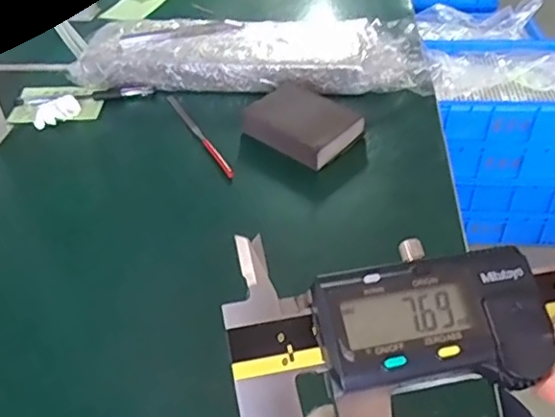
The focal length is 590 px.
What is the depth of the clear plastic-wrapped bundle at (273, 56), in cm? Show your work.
Opposite edges: (77, 58), (428, 65)
True span ≈ 37.3 cm
Apparent span = √((428 − 77)² + (65 − 58)²) = 351 px
Distance from the camera = focal length × true span ÷ apparent span = 590 × 37.3 ÷ 351 = 62.7 cm
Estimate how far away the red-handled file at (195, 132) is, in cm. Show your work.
Opposite edges: (169, 95), (233, 177)
True span ≈ 10.1 cm
Apparent span = √((233 − 169)² + (177 − 95)²) = 104 px
Distance from the camera = focal length × true span ÷ apparent span = 590 × 10.1 ÷ 104 = 57.3 cm
